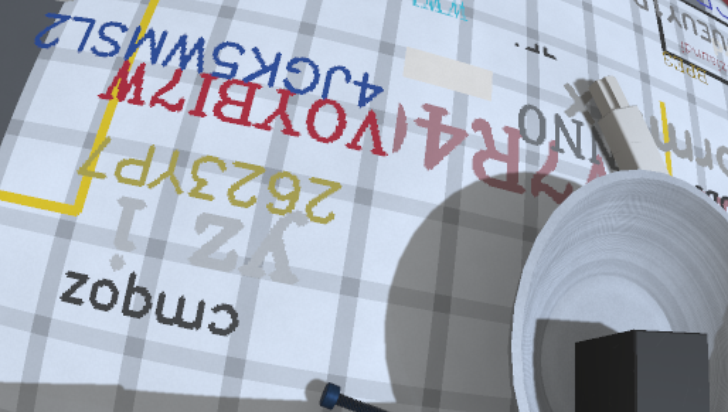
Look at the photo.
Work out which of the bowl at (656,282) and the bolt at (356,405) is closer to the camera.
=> Looks like the bolt.
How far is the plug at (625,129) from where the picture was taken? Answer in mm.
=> It's 206 mm away.
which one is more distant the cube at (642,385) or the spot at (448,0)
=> The spot at (448,0) is the more distant one.
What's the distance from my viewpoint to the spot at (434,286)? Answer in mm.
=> It's about 179 mm away.
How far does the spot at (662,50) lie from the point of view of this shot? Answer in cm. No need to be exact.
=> It's 25 cm away.
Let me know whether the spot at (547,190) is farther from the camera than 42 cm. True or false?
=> false
